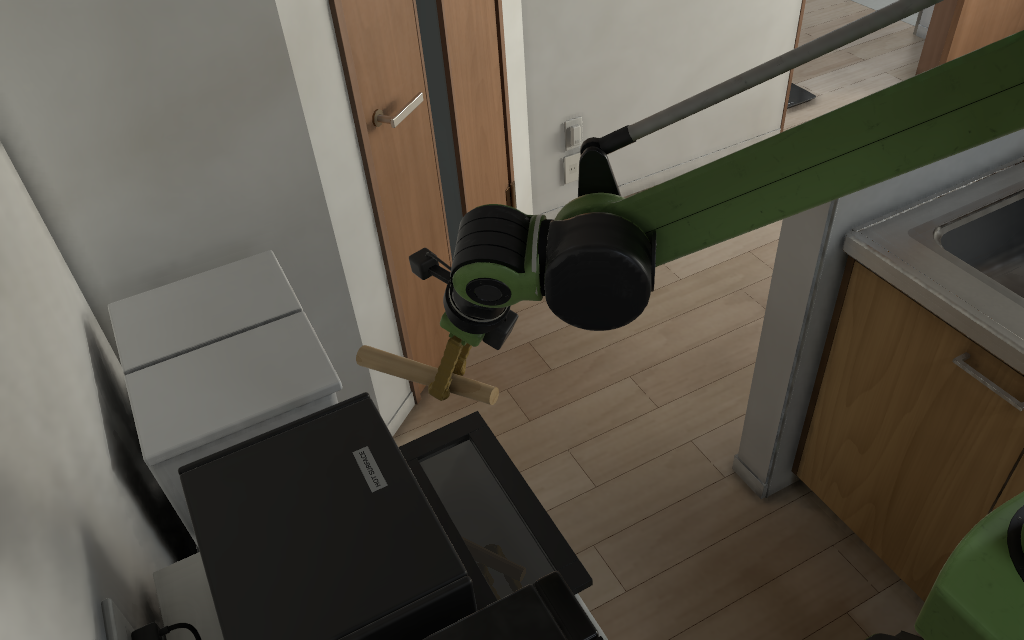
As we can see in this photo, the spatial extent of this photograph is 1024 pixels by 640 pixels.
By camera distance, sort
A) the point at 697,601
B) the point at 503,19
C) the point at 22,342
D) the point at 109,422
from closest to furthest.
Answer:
1. the point at 22,342
2. the point at 109,422
3. the point at 697,601
4. the point at 503,19

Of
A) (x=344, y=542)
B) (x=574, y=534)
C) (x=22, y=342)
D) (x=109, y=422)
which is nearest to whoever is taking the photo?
(x=344, y=542)

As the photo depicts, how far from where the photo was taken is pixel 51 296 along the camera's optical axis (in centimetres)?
136.2

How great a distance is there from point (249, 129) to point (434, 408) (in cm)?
109.5

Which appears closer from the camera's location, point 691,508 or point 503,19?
point 691,508

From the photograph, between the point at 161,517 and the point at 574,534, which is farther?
the point at 574,534

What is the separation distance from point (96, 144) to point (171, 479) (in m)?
0.66

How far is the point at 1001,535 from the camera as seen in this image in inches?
39.34

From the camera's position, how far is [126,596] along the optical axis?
3.502 feet

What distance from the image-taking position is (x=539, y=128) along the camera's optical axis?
288.9cm

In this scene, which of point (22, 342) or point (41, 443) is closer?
point (41, 443)

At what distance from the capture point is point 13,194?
1385 millimetres

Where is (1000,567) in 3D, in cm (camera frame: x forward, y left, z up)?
(96.7, -57.7, -29.3)

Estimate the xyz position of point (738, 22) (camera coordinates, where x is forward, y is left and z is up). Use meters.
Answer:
(3.041, -0.842, 1.105)

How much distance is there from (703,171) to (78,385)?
1.06 m

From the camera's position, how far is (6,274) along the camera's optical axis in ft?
3.65

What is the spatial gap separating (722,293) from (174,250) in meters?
1.79

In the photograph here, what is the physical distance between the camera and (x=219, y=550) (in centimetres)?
92.3

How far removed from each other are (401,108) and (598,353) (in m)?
1.02

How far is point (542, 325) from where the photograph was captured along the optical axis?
2.74 m

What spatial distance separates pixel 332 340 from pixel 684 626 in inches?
43.39

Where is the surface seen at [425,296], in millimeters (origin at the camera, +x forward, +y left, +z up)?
(2407, 254, 69)

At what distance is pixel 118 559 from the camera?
1103 millimetres
